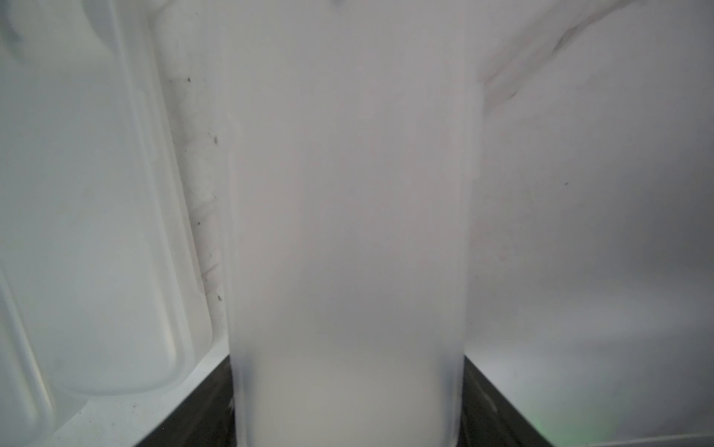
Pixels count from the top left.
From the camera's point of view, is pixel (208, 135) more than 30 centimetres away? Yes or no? No
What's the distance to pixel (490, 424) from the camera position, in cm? Approximately 6.8 centimetres
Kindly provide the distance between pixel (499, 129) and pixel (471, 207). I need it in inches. Approximately 1.3 inches
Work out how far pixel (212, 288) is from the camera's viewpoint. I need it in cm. Approximately 12.2 centimetres
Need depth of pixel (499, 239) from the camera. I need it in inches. Approximately 4.5 inches
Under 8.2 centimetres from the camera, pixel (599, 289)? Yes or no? No
